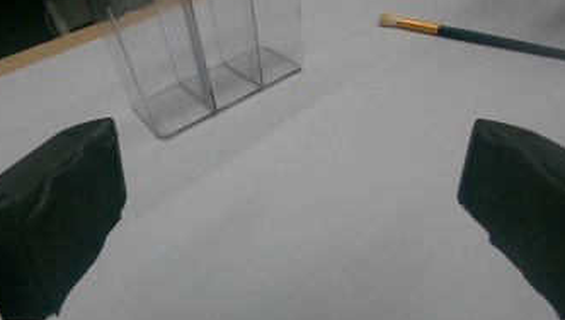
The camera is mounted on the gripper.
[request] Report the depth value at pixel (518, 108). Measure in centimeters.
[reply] roughly 23.8 cm
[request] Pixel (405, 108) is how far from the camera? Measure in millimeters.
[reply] roughly 248 mm
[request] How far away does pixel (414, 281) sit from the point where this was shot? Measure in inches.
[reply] roughly 6.3 in
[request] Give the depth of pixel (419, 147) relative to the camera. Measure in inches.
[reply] roughly 8.6 in
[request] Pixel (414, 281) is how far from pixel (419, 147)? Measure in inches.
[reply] roughly 3.5 in
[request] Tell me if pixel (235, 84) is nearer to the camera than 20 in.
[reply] yes
